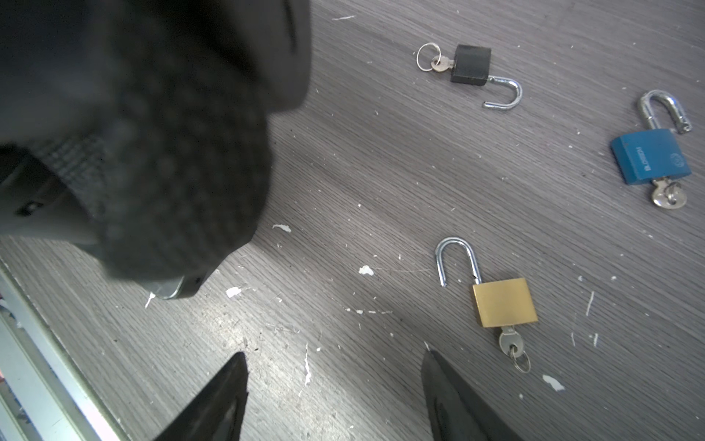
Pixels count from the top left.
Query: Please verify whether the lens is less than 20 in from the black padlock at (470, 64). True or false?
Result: true
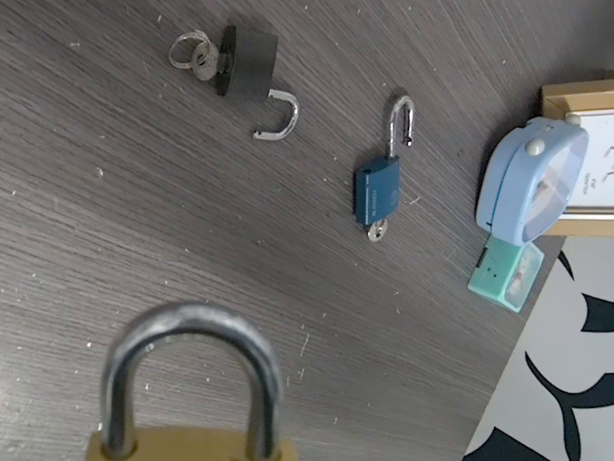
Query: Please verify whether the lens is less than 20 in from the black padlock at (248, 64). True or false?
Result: true
